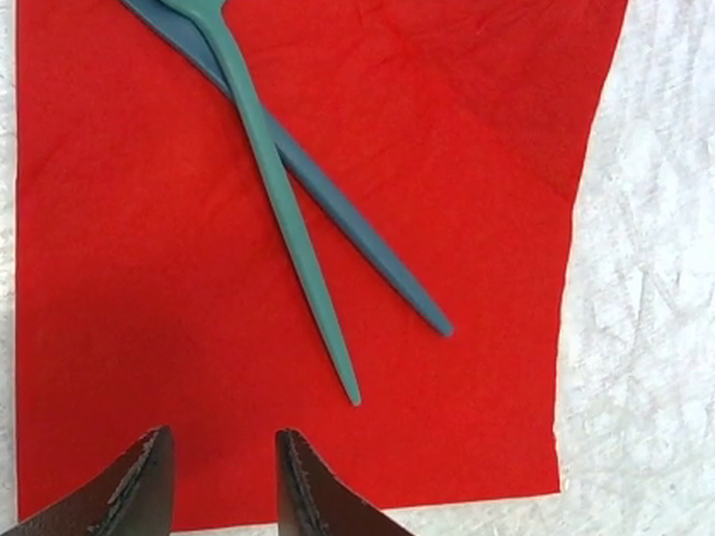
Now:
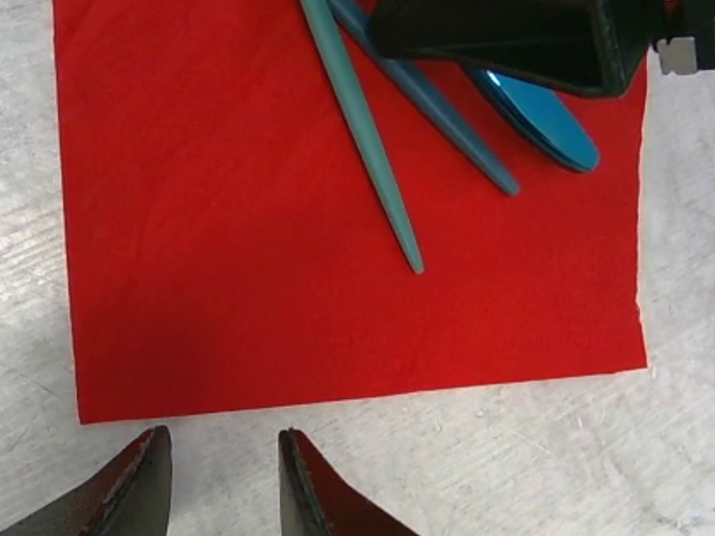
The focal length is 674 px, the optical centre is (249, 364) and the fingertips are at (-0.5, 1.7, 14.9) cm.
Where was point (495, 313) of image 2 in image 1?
[423, 438]
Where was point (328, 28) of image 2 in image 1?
[278, 175]
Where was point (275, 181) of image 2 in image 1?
[223, 319]
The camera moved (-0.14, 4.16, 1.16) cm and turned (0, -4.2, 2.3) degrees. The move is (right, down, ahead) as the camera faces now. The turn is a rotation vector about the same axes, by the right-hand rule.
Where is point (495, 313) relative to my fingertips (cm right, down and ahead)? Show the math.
In image 1: (423, 438)
Lens distortion: small
With the camera's turn undone = (423, 438) rotated by (0, 4.2, -2.3) degrees = (480, 431)
Parallax in y = 431 - 313 = 118 px
Pixels from centre = 431 - 364 = 67 px
Depth = (focal length · move down - pixels from centre · move ahead) / parallax = (674 · 4.16 - 67 · 1.16) / 118 = (2803.84 - 77.72) / 118 = 2726.12 / 118 = 23.1 cm
Right of the camera = (x - centre x) · depth / focal length = (495 - 249) · 23.1 / 674 = 8.4 cm
Down from the camera = (y - centre y) · depth / focal length = (313 - 364) · 23.1 / 674 = -1.7 cm
Offset = (right, down, depth) - fingertips = (8.4, -1.7, 23.1) - (-0.5, 1.7, 14.9) = (8.9, -3.4, 8.2) cm
Between the fingers? no
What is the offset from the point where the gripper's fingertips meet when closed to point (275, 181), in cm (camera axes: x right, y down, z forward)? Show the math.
In image 1: (223, 319)
Lens distortion: small
With the camera's turn undone = (223, 319) rotated by (0, 4.2, -2.3) degrees = (271, 319)
Parallax in y = 319 - 181 = 138 px
Pixels from centre = 319 - 364 = -45 px
Depth = (focal length · move down - pixels from centre · move ahead) / parallax = (674 · 4.16 - (-45) · 1.16) / 138 = (2803.84 - (-52.2)) / 138 = 2856.04 / 138 = 20.7 cm
Right of the camera = (x - centre x) · depth / focal length = (275 - 249) · 20.7 / 674 = 0.8 cm
Down from the camera = (y - centre y) · depth / focal length = (181 - 364) · 20.7 / 674 = -5.6 cm
Offset = (right, down, depth) - fingertips = (0.8, -5.6, 20.7) - (-0.5, 1.7, 14.9) = (1.3, -7.3, 5.8) cm
Between the fingers? no
